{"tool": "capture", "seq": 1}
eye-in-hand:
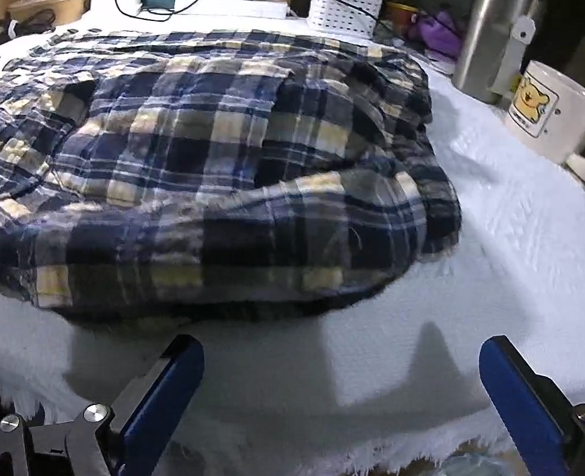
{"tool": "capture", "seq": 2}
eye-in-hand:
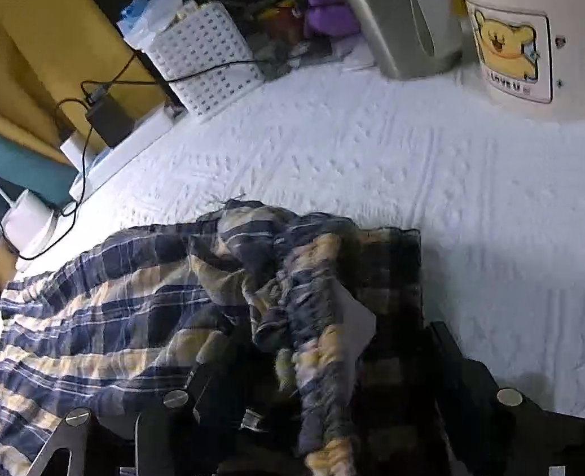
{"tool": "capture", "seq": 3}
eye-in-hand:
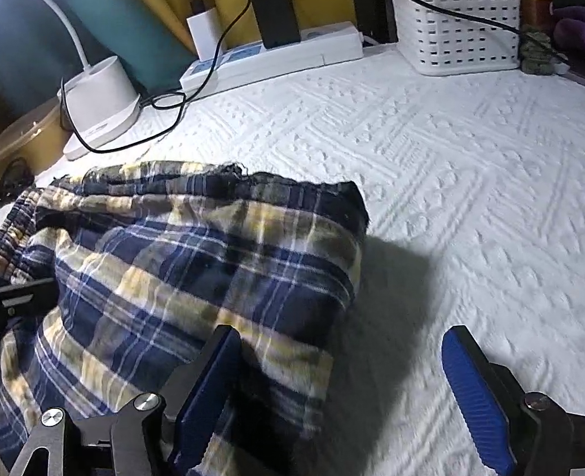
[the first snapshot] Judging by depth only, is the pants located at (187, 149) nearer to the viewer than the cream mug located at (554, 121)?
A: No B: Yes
B: Yes
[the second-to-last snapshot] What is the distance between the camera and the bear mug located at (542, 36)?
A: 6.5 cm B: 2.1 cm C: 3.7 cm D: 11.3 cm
D: 11.3 cm
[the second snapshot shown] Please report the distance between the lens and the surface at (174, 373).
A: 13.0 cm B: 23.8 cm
A: 13.0 cm
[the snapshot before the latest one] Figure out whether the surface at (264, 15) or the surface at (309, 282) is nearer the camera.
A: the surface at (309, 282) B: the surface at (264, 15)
A: the surface at (309, 282)
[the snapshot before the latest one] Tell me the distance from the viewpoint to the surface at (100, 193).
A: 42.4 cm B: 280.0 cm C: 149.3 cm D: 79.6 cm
A: 42.4 cm
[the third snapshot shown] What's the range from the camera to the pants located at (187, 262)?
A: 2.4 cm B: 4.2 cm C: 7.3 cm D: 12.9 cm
D: 12.9 cm
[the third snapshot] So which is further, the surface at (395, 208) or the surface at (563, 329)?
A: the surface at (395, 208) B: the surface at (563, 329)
A: the surface at (395, 208)
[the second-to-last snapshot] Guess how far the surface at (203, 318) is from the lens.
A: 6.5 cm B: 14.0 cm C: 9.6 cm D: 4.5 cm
B: 14.0 cm
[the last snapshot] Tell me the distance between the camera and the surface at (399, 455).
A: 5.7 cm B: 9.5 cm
B: 9.5 cm
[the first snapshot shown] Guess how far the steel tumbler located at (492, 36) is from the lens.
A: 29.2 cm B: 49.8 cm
A: 29.2 cm
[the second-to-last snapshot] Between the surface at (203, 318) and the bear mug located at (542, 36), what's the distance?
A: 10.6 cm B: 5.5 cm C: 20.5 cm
C: 20.5 cm
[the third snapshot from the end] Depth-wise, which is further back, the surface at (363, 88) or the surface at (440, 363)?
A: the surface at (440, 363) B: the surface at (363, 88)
B: the surface at (363, 88)
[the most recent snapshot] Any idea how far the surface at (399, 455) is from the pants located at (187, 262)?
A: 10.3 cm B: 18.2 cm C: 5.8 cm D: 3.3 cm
A: 10.3 cm
